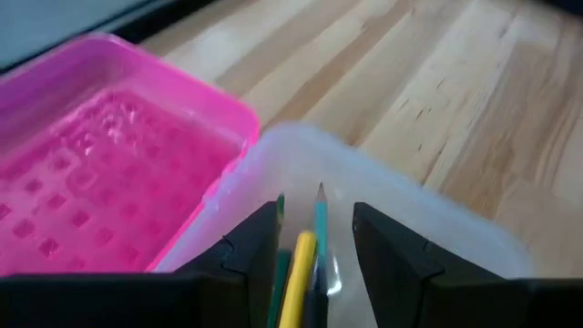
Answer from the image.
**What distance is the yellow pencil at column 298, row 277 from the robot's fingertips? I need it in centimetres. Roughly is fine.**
Estimated at 4 cm.

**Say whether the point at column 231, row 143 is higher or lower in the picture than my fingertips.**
The point at column 231, row 143 is higher in the picture.

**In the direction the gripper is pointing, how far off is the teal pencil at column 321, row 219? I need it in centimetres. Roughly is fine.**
Roughly 4 cm ahead of the tips.

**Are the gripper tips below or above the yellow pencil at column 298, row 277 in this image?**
In the image, the gripper tips are above the yellow pencil at column 298, row 277.

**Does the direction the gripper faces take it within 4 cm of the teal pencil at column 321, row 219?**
Yes

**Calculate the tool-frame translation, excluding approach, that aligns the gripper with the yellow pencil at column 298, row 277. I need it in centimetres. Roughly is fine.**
The gripper should go 1 cm left and 4 cm down.

